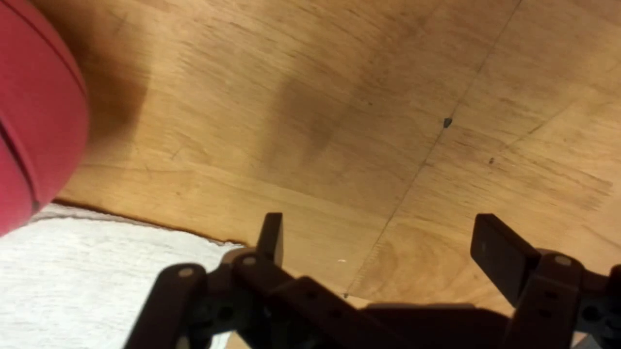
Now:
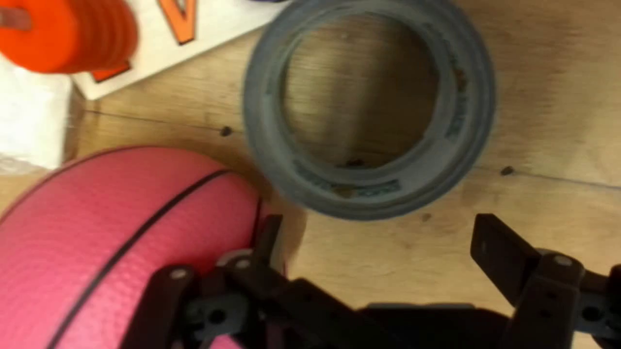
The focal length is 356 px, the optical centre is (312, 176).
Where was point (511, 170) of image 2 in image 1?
out of view
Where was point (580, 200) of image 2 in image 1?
out of view
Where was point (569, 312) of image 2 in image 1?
on the gripper
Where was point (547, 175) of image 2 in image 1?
out of view
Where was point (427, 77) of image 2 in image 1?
out of view
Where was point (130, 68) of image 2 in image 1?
out of view
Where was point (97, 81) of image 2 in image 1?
out of view
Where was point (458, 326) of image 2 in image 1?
on the gripper
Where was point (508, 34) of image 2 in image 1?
out of view
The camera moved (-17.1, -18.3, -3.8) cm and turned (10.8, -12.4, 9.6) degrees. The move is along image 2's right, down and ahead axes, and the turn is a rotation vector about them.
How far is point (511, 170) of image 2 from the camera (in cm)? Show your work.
Same point in image 1: out of view, so can't triangulate
Depth by eye ≈ 18.3 cm
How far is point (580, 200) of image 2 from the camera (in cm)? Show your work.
Same point in image 1: out of view, so can't triangulate
Depth by eye ≈ 18.6 cm
